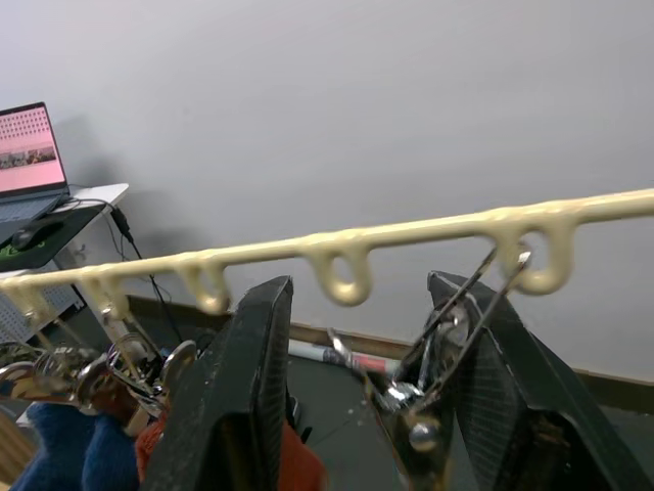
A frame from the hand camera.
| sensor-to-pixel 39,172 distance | 101.9 centimeters |
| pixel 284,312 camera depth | 8.7 centimeters |
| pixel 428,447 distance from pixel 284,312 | 4.8 centimeters |
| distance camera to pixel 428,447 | 9.5 centimeters |
